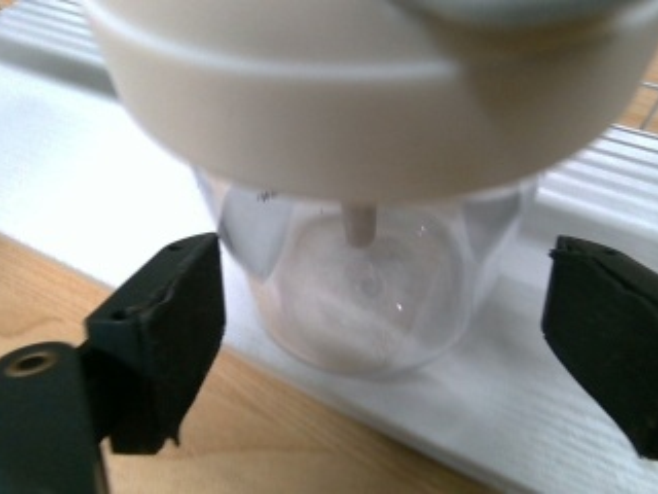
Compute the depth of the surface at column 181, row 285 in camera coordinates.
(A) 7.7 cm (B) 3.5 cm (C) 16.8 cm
(A)
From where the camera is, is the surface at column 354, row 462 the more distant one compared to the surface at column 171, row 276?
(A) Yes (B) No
(A)
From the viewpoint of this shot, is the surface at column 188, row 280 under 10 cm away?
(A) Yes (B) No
(A)
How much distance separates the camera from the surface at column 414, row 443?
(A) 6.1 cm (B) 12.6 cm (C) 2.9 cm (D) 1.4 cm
(B)
